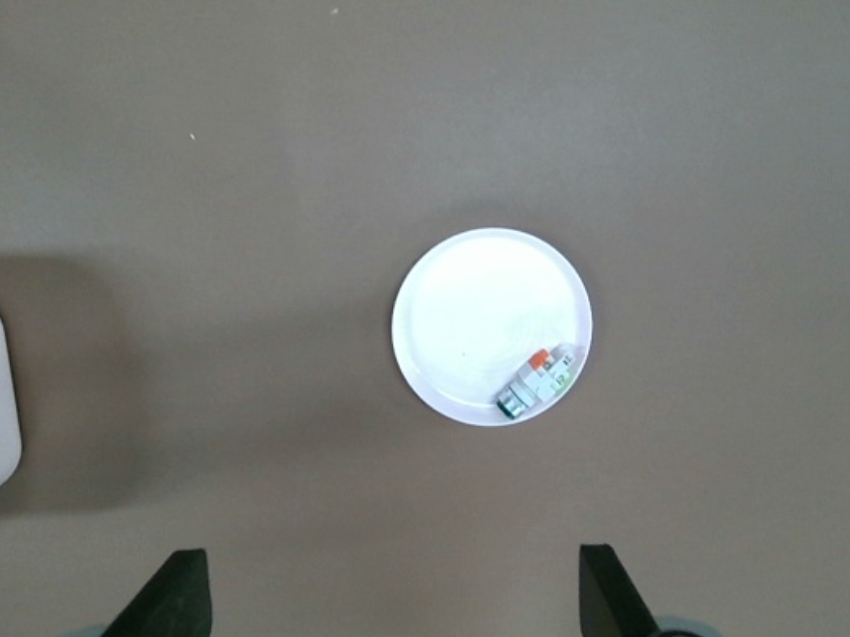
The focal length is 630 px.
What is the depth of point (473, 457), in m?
0.62
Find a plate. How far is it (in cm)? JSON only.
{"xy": [491, 298], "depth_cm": 58.9}
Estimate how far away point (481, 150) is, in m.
0.57
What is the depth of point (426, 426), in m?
0.61
